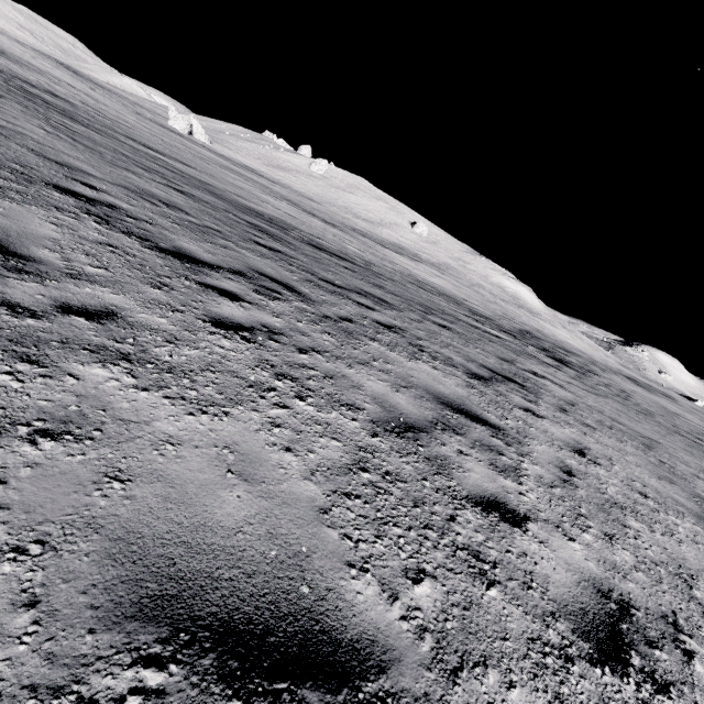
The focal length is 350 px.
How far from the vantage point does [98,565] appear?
1.40 meters

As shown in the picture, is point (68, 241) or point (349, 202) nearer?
point (68, 241)

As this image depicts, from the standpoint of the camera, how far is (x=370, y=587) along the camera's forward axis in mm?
1876

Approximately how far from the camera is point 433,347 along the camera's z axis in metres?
7.84

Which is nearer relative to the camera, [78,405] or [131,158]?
[78,405]

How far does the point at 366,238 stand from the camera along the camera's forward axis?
3738 cm

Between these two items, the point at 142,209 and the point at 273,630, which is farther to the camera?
the point at 142,209

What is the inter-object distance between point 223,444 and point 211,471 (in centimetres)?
25

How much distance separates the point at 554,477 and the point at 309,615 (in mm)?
3924

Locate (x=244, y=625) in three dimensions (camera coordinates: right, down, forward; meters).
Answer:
(-0.44, 1.13, 1.46)

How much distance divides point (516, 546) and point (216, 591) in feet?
7.69

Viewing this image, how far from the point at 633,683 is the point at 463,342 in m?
8.50

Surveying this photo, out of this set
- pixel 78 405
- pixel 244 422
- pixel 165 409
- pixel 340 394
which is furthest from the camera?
pixel 340 394

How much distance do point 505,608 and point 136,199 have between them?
868 cm

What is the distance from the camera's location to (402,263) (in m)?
30.4

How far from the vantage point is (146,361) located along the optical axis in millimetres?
2695

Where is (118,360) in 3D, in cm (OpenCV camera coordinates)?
(-170, 6, 255)

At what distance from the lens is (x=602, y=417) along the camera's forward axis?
983 cm

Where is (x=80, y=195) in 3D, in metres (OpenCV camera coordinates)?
(-4.37, -2.53, 5.68)

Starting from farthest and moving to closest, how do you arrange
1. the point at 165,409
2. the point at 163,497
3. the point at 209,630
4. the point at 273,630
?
the point at 165,409, the point at 163,497, the point at 273,630, the point at 209,630

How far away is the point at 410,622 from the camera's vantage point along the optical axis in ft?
5.95

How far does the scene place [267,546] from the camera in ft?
5.95

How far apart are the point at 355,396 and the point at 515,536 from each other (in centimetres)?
191
